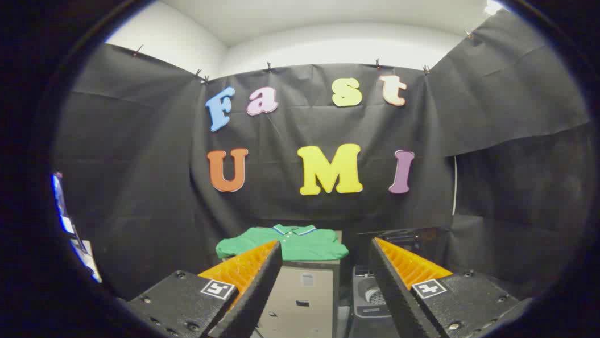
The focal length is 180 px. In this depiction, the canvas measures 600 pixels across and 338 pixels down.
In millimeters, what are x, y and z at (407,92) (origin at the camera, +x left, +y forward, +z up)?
(-750, 1044, 648)

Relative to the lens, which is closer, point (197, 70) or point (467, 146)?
point (467, 146)

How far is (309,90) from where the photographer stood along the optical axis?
1.177 m

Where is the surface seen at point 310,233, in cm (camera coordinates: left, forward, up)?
(-3.6, 67.8, -28.7)

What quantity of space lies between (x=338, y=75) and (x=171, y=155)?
140.0 cm

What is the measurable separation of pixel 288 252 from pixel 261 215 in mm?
704

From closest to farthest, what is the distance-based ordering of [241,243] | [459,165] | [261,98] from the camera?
[241,243], [459,165], [261,98]

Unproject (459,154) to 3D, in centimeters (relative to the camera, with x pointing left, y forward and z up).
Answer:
(-91.8, 76.4, 10.4)

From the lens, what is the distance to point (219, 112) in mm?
1304

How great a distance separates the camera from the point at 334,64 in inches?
46.15

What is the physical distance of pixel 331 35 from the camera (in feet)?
4.191

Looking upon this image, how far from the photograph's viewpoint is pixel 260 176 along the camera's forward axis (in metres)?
1.186

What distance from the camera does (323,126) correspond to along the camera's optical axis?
1.132 meters

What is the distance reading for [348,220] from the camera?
3.495ft

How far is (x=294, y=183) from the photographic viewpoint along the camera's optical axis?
1.126 m

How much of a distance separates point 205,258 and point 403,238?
4.788ft

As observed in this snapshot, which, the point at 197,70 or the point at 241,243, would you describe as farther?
the point at 197,70

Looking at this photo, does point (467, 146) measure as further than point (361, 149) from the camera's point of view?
No

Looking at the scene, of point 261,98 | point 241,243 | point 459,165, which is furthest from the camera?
point 261,98

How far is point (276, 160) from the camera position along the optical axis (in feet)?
3.851

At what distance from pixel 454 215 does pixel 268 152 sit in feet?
4.335

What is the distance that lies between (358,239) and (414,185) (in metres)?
0.546

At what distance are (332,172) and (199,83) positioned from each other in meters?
1.520
